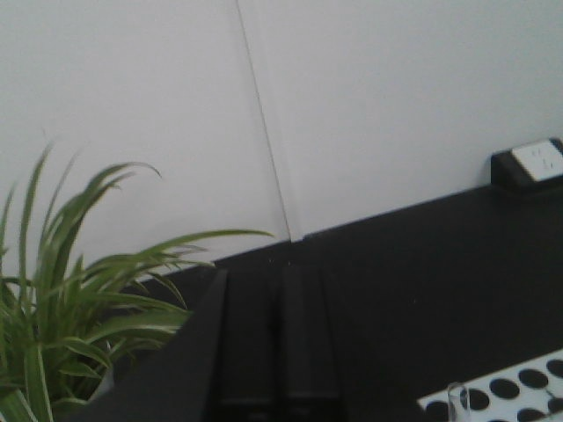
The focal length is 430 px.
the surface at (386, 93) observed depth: 81.2 cm
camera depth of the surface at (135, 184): 77.6 cm
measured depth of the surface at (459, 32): 79.9 cm
